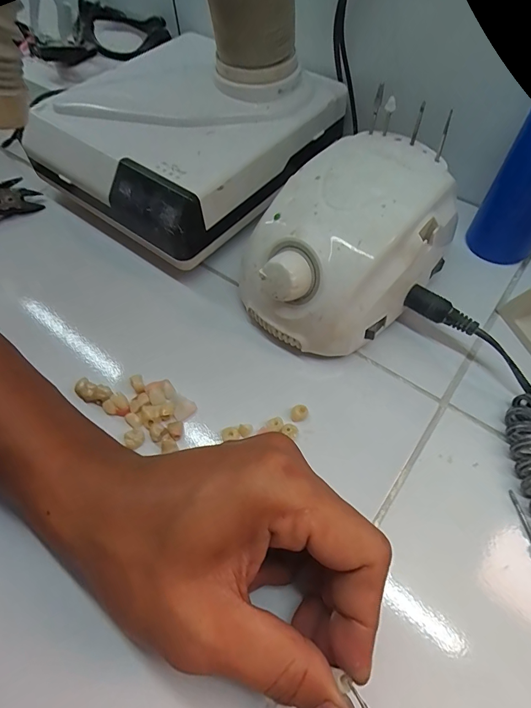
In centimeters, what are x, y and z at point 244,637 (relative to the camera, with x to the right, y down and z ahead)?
(-0.7, 10.3, 13.8)

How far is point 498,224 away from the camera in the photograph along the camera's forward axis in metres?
0.284

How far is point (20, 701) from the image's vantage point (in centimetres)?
17.5

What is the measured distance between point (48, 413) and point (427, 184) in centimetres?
24.9

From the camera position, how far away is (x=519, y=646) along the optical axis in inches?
7.13

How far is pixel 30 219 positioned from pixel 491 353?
39.6 centimetres

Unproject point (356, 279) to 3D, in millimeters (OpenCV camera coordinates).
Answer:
(52, -43, 219)

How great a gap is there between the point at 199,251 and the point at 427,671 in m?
0.277

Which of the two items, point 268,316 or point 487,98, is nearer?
point 268,316

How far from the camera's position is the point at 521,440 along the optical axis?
0.709 ft

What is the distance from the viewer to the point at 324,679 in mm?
141

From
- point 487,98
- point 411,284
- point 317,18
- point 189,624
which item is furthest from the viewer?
point 487,98

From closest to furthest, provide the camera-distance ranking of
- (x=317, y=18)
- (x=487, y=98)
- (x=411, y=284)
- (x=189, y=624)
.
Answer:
(x=189, y=624) → (x=411, y=284) → (x=317, y=18) → (x=487, y=98)

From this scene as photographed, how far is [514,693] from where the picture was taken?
6.80 inches

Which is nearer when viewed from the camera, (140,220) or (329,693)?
(329,693)

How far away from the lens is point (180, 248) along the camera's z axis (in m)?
0.268

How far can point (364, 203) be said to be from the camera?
22.1cm

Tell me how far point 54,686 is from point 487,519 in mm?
229

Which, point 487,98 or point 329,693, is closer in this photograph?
point 329,693

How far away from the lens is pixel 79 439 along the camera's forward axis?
190 mm

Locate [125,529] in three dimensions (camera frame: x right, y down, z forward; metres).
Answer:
(-0.054, 0.067, 0.147)

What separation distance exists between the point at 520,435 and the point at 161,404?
215mm

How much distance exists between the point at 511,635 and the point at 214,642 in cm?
15.0
